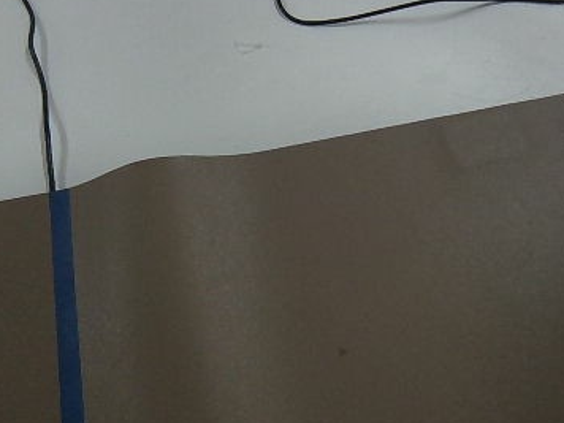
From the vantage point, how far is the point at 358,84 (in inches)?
21.32

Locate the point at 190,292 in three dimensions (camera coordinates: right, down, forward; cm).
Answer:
(-4.2, 3.8, 34.6)

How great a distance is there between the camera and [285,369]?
0.325 meters

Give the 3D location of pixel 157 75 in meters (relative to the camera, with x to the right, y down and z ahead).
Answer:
(-0.092, -0.101, 0.557)

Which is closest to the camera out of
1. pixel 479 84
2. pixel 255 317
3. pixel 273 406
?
pixel 273 406

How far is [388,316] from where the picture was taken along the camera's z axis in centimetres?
33.4

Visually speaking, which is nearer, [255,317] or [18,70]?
[255,317]

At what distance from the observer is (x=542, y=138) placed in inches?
14.95

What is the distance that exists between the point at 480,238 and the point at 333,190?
7.6cm

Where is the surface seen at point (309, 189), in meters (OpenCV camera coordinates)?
(0.014, -0.011, 0.372)

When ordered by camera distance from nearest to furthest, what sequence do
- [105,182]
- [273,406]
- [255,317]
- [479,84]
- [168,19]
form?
[273,406]
[255,317]
[105,182]
[479,84]
[168,19]

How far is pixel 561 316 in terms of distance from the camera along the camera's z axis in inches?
12.95

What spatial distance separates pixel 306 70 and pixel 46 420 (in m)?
0.325

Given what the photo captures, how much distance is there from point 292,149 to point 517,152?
0.116 metres

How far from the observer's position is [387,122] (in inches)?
20.53

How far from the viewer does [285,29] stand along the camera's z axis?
22.60 inches

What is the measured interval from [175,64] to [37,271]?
0.821 ft

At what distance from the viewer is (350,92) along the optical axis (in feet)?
1.763

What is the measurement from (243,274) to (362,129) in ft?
0.674

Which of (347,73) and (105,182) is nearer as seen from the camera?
(105,182)

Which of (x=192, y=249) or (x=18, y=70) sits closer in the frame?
(x=192, y=249)

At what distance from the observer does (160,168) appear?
14.90 inches
